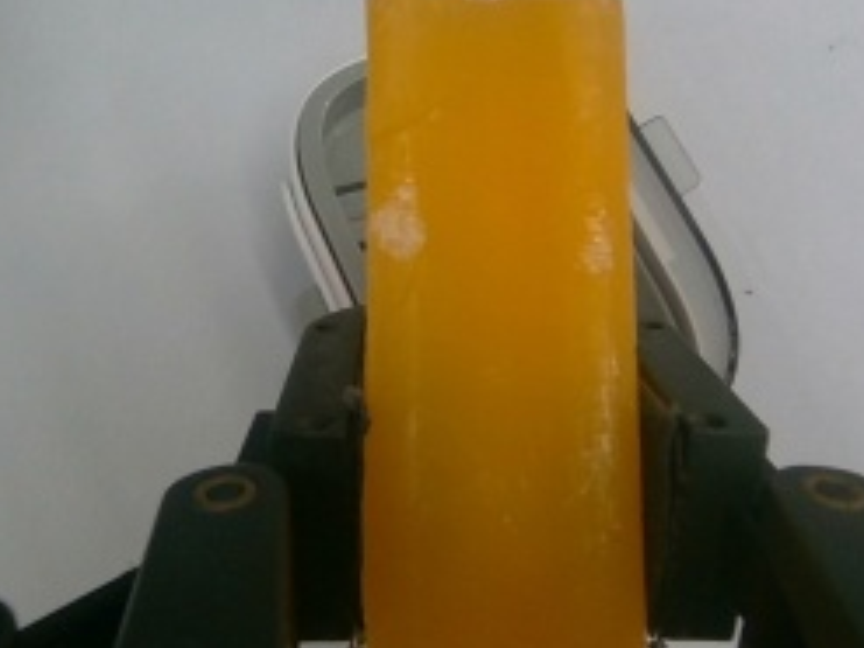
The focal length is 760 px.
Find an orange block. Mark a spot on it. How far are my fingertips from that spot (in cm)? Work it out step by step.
Where the fingertips would meet: pixel (478, 369), depth ≈ 11.2 cm
Orange block: pixel (505, 597), depth ≈ 7.6 cm
Ahead = object depth - fingertip depth = 7.6 - 11.2 = -3.6 cm
Right of the fingertips ≈ 0.0 cm
Down from the fingertips ≈ 2.1 cm
Straight-line distance = sqrt(ahead^2 + right^2 + down^2) = sqrt((-3.6)^2 + 0.0^2 + 2.1^2) = 4.2 cm
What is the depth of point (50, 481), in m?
0.215
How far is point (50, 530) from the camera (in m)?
0.211
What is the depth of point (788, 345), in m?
0.235
